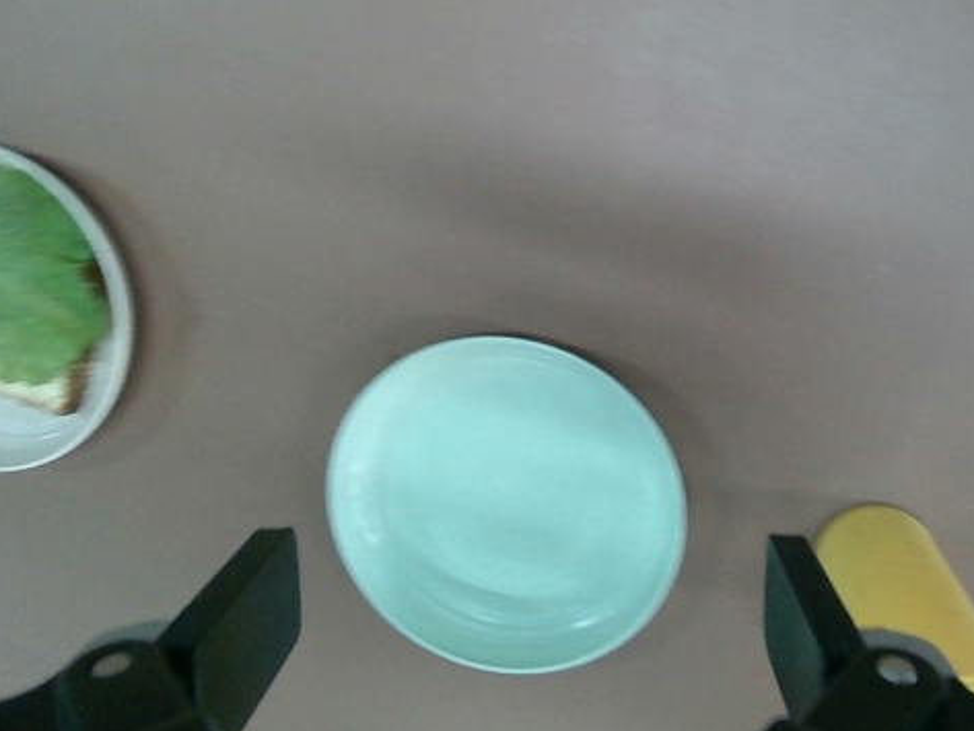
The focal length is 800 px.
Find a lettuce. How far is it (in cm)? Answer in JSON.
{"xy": [21, 314], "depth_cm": 45.7}
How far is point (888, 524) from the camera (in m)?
0.418
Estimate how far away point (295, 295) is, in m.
0.460
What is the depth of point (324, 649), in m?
0.496
